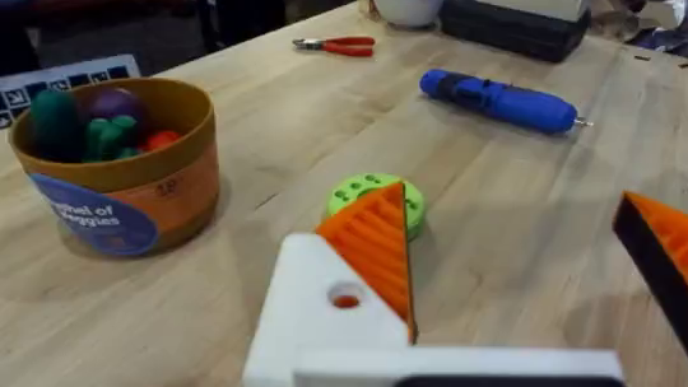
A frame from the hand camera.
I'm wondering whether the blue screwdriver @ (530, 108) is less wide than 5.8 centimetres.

yes

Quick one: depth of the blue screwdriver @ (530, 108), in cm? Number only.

56.5

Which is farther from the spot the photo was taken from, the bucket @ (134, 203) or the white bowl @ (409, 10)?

white bowl

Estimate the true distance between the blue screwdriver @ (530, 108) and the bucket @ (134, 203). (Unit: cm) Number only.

43.0

